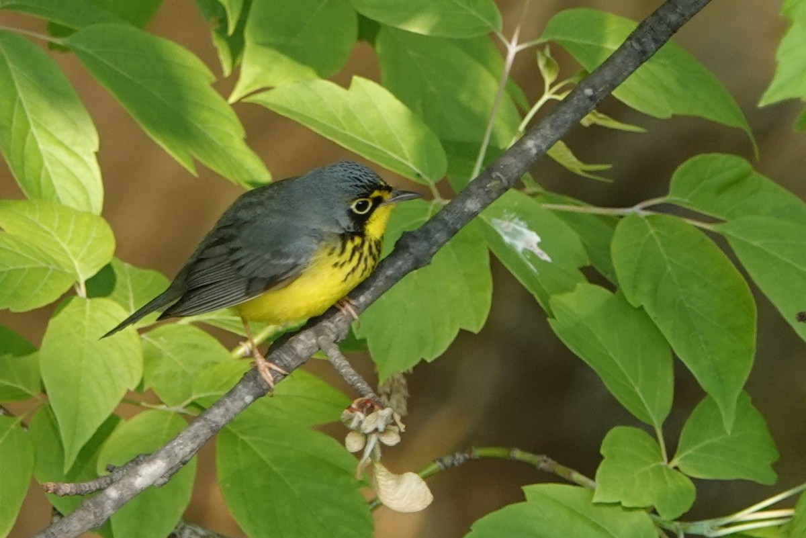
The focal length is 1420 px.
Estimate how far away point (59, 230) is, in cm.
48.2
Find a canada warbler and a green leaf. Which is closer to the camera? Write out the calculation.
Canada warbler: at (285, 250), depth: about 55.0 cm
Green leaf: at (690, 301), depth: about 47.0 cm
Compare the depths: 47.0 < 55.0
Closer: green leaf
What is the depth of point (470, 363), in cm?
74.7
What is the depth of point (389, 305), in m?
0.47
